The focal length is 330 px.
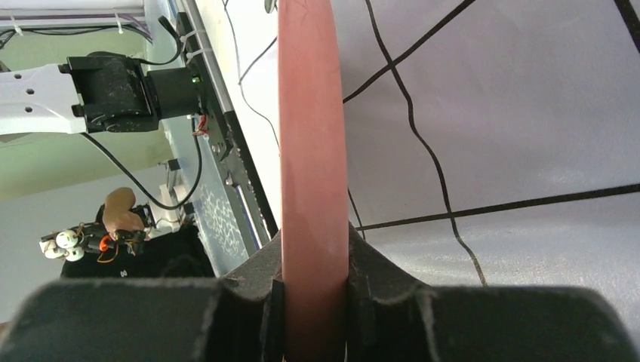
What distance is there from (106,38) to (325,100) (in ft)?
2.764

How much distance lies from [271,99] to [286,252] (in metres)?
0.242

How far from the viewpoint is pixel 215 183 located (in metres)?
0.554

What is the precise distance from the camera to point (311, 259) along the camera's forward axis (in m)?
0.070

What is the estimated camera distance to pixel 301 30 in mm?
77

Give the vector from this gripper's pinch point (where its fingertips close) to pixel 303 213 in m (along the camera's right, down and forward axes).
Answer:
(-0.002, -0.010, -0.079)

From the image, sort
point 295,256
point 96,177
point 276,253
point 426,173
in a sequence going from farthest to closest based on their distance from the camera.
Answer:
point 96,177
point 426,173
point 276,253
point 295,256

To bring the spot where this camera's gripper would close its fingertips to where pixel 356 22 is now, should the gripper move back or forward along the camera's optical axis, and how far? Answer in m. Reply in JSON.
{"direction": "forward", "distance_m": 0.025}

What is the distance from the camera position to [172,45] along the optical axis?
0.550 metres

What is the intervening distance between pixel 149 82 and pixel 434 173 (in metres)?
0.376

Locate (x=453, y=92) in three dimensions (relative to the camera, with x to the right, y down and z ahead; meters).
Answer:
(0.056, -0.038, 0.139)

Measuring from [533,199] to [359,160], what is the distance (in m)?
0.104

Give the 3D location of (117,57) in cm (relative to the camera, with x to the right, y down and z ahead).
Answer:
(-23.5, -14.1, 36.8)

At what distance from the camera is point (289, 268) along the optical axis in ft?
0.227

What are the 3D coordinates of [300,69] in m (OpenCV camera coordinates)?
(-0.005, -0.025, 0.074)

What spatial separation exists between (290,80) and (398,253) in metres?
0.155

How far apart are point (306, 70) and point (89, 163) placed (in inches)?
81.70

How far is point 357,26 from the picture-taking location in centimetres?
17.5

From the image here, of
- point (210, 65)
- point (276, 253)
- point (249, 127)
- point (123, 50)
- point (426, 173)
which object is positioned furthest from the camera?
point (123, 50)

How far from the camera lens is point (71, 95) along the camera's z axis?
337 mm

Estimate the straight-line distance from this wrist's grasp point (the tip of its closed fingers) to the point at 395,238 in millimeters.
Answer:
70

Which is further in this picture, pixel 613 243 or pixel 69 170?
pixel 69 170

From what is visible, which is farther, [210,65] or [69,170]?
[69,170]

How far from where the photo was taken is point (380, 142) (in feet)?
0.612

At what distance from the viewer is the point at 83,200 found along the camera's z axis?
70.62 inches

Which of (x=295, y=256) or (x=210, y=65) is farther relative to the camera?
(x=210, y=65)

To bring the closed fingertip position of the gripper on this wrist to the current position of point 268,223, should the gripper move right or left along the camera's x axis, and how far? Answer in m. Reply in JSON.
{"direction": "left", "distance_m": 0.064}
